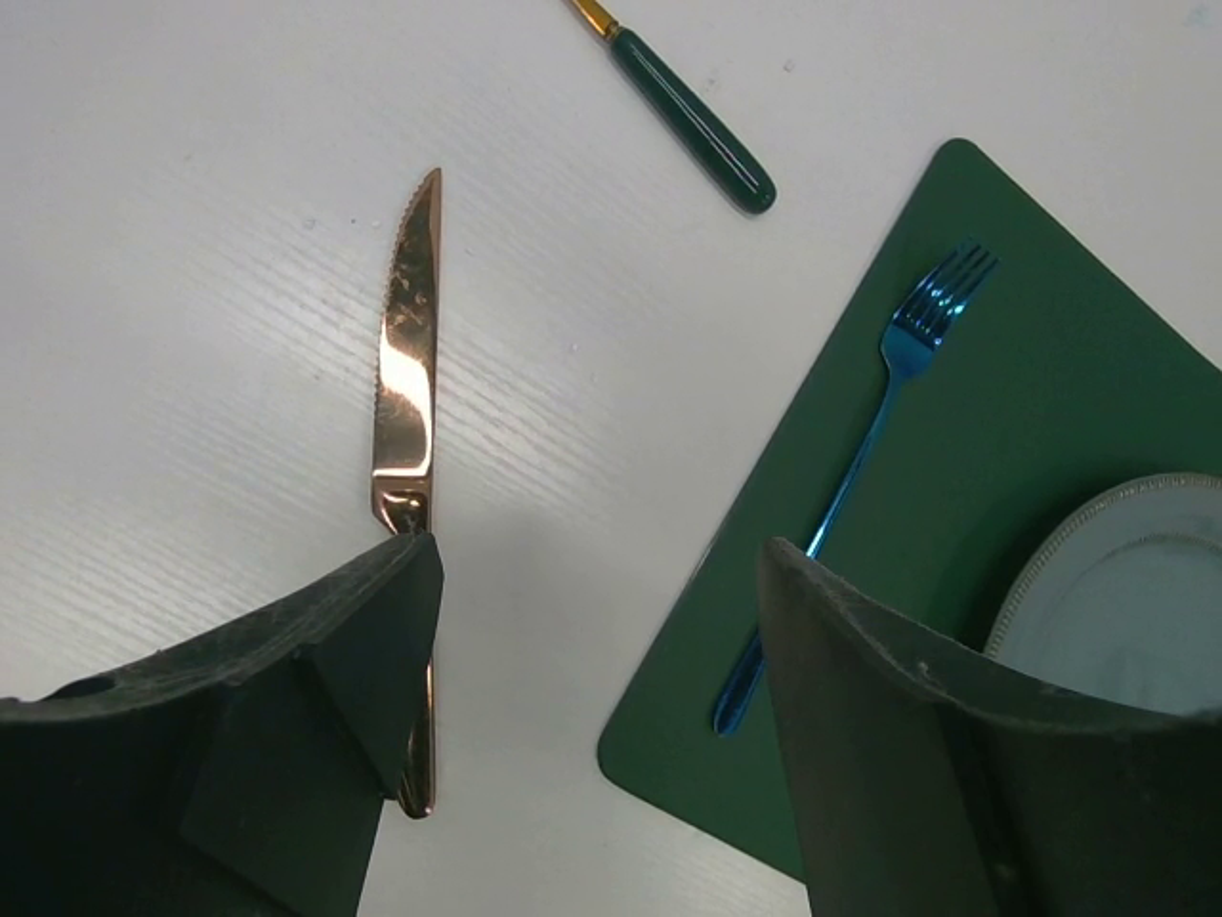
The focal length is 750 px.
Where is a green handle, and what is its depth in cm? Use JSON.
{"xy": [711, 142], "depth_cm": 27.3}
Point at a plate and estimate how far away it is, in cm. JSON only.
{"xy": [1110, 616], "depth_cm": 32.5}
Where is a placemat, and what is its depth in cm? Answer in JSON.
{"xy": [1062, 392], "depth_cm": 32.8}
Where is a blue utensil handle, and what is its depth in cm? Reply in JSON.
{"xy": [736, 696], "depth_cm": 28.3}
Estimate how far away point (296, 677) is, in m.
0.085
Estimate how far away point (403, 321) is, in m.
0.248
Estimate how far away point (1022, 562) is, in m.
0.321
